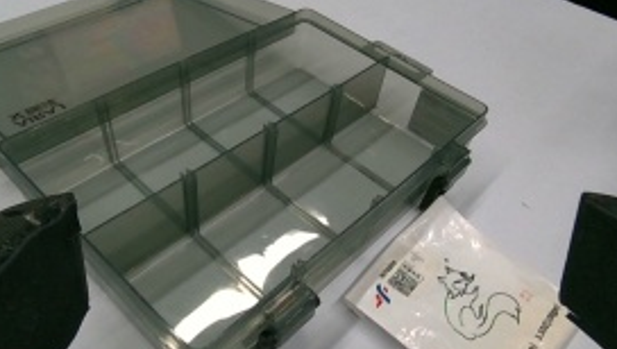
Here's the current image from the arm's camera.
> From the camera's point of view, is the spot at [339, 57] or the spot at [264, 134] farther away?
The spot at [339, 57].
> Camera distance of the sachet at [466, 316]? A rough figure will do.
8 inches.
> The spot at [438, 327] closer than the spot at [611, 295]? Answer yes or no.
No.
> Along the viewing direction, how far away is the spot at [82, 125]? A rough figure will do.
9 inches.
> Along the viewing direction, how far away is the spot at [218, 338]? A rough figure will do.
6 inches.
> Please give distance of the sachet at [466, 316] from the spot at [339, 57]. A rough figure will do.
7 inches.
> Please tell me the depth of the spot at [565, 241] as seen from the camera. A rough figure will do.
10 inches.
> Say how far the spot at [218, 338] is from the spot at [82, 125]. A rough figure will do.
5 inches.
